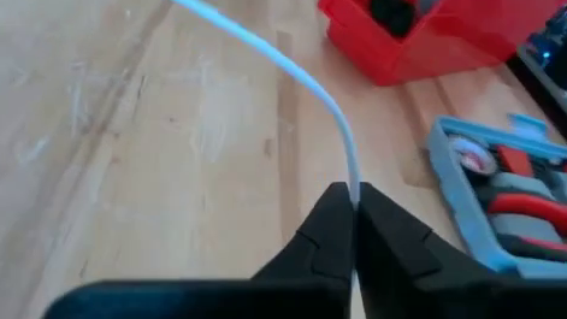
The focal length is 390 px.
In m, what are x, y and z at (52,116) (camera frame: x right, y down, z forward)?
(-0.114, -0.022, 0.202)

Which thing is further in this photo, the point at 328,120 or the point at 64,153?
the point at 328,120

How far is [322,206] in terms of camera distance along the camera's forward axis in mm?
88

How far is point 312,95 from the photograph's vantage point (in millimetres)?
286

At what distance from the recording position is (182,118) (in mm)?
229

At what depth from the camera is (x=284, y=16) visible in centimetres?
35.7

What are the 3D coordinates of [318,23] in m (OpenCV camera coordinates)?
(0.034, -0.131, 0.370)

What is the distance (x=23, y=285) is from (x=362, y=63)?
26.8cm

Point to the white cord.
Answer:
(244, 39)

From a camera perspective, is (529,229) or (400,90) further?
(400,90)

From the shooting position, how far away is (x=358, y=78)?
1.063 feet

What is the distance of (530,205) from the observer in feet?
0.795

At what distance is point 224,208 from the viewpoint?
0.197 m

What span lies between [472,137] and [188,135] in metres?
0.201

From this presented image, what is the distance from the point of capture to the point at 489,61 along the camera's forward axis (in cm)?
43.3

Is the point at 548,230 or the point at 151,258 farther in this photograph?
the point at 548,230

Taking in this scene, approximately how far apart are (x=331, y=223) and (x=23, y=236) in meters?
0.137

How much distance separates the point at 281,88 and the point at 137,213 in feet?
0.455
